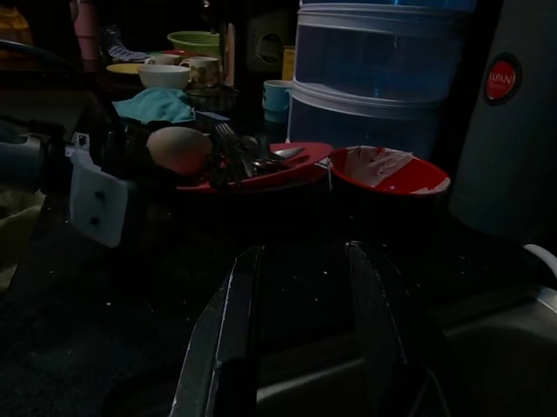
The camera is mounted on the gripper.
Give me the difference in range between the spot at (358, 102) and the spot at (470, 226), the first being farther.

Approximately 0.061 meters

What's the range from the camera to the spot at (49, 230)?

Approximately 0.339 meters

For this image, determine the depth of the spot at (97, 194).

Approximately 0.260 meters

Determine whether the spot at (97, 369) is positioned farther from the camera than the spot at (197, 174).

No

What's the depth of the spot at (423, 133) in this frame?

Approximately 0.518 meters

